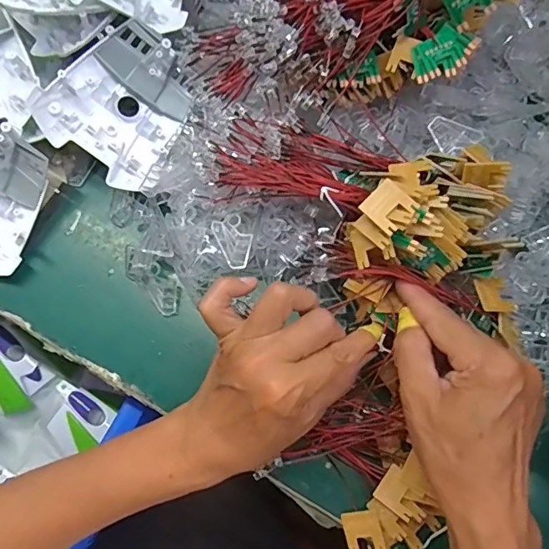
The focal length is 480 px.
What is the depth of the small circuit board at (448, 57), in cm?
31.0
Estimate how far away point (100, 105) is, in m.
0.34
